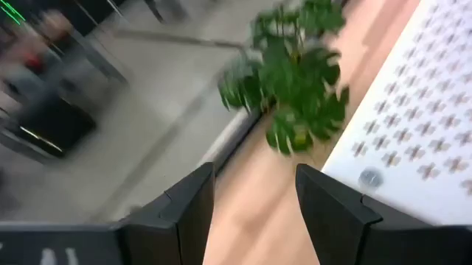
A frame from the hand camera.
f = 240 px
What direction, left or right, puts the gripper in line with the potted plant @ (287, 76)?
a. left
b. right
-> b
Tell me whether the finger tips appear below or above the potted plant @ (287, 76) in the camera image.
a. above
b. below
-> b
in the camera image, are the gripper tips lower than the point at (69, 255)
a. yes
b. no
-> b
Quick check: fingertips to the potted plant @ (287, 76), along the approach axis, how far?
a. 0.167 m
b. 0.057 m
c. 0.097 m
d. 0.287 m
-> a
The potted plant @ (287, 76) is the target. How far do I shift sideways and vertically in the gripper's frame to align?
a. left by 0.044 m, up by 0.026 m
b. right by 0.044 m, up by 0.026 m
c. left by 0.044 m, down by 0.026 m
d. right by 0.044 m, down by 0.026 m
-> b
